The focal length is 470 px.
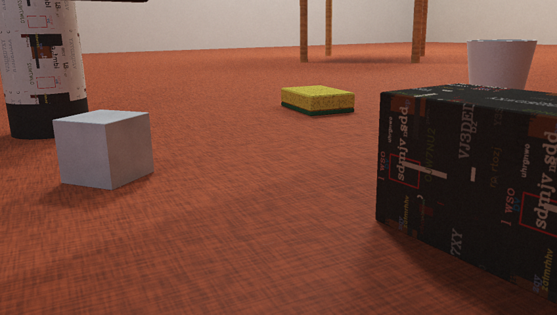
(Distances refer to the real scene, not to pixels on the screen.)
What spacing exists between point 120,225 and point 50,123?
299 mm

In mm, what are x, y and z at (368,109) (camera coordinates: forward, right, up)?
(686, 130, 69)

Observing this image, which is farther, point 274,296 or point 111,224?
point 111,224

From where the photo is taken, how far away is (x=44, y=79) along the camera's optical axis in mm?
520

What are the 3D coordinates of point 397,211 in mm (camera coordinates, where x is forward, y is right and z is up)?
(275, 69, -32)

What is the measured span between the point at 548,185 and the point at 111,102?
73.8 cm

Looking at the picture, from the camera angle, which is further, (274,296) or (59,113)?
(59,113)

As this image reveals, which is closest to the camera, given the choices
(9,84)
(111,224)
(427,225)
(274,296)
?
(274,296)

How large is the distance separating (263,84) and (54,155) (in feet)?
2.018

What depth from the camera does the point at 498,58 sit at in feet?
1.994

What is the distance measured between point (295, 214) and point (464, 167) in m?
0.113

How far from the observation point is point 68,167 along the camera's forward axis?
36.9 cm

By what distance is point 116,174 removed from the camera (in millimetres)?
360

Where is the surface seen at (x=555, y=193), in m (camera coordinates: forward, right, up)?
(0.195, 0.114, -0.015)

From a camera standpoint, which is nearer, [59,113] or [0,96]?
[59,113]

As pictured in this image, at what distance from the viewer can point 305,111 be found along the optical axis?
25.80 inches

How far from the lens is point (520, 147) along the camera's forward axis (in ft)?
0.671

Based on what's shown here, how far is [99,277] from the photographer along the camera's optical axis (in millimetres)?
231

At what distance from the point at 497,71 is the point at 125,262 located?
54.4cm

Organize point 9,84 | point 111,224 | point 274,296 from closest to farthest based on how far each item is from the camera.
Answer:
point 274,296, point 111,224, point 9,84

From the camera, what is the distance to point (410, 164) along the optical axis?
10.27 inches

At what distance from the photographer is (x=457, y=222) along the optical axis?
0.239m

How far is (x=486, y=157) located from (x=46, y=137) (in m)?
0.478
